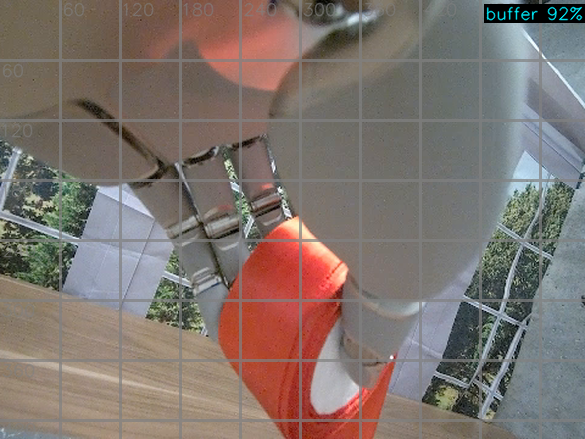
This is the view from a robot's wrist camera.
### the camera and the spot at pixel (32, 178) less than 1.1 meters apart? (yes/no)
Yes

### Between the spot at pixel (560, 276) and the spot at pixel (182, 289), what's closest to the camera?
The spot at pixel (182, 289)

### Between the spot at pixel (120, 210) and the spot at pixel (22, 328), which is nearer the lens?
The spot at pixel (22, 328)

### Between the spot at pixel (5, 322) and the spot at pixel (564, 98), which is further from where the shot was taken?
The spot at pixel (564, 98)

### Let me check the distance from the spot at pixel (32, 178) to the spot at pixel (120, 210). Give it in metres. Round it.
0.14 meters

